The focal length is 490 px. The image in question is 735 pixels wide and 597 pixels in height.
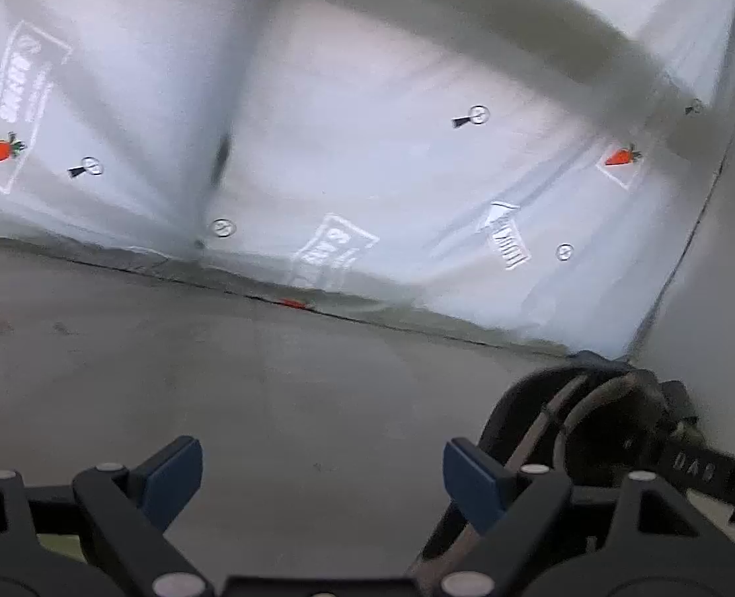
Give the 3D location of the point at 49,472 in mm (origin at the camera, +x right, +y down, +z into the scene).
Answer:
(-231, 127, 288)

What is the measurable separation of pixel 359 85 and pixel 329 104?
0.152 ft

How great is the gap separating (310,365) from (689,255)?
82.0 cm

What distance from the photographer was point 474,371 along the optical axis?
0.702 meters

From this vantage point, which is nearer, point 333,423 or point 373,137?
point 333,423

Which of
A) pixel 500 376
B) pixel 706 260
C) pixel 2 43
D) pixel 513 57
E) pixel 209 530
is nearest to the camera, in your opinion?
pixel 209 530

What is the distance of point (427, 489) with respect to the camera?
1.427ft

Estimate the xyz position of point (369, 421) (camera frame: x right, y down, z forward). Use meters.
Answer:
(0.003, 0.128, 0.502)

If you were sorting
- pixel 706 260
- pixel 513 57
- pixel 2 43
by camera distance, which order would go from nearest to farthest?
1. pixel 2 43
2. pixel 513 57
3. pixel 706 260

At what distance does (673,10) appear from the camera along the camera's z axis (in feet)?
2.044

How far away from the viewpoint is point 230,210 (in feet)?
2.024

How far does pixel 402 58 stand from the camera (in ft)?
1.891

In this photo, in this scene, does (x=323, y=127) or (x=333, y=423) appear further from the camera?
(x=323, y=127)

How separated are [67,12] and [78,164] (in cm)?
19.9

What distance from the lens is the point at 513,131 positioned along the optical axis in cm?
66.1

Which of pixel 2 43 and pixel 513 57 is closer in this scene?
pixel 2 43

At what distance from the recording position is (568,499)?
88 millimetres

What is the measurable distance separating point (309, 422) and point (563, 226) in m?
0.542

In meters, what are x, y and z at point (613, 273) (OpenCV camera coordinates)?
(0.459, -0.050, 0.837)

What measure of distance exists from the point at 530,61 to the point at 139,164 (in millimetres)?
548

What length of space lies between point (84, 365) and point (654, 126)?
0.908 metres

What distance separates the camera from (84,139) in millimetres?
513

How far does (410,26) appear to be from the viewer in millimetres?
558
